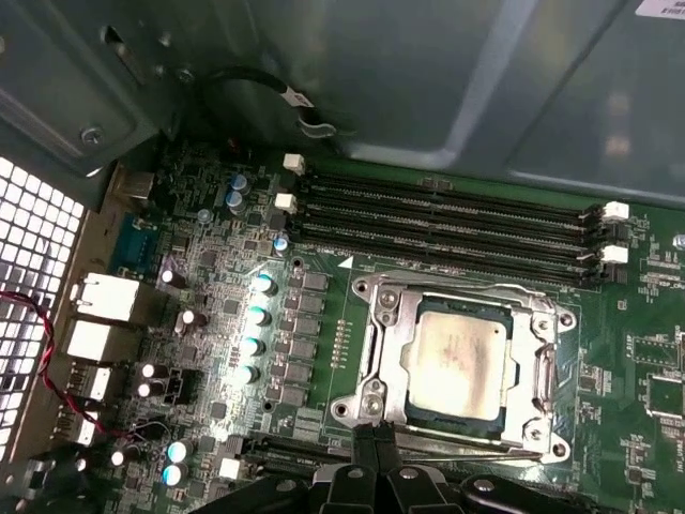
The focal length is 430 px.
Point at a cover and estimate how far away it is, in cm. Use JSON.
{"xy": [541, 369], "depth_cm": 18.2}
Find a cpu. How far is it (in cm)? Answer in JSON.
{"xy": [460, 359], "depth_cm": 18.2}
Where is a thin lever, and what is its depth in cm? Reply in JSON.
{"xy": [471, 460], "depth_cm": 17.8}
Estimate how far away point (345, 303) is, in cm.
19.7
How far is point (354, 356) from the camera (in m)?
0.19
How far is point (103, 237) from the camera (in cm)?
18.5
